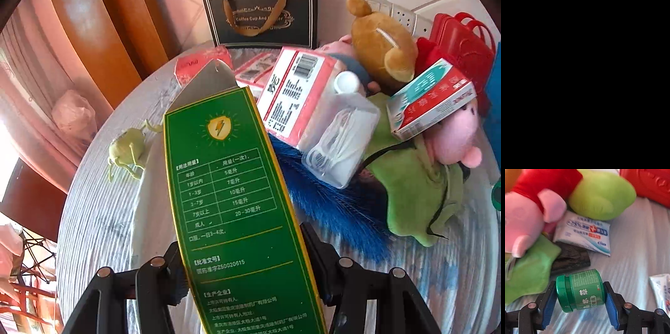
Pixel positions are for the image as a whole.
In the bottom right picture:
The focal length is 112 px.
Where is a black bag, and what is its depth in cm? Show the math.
Pixel: (571, 257)
Edge pixels: (556, 258), (590, 263)
Size in pixels = √((590 - 556)² + (263 - 258)²) = 34 px
Real size ≈ 5.7 cm
Depth = focal length × real size / size in pixels = 112 × 5.7 / 34 = 18.8 cm
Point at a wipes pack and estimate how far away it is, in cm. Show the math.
Pixel: (584, 232)
Edge pixels: (557, 225), (609, 238)
Size in pixels = √((609 - 557)² + (238 - 225)²) = 54 px
Real size ≈ 10.3 cm
Depth = focal length × real size / size in pixels = 112 × 10.3 / 54 = 21.4 cm
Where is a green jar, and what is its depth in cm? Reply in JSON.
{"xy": [582, 290], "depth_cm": 10.0}
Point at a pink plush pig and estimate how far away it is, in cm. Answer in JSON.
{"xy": [510, 225], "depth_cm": 12.6}
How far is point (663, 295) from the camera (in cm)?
14.5
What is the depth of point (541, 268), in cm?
16.5
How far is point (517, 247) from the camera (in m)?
0.136
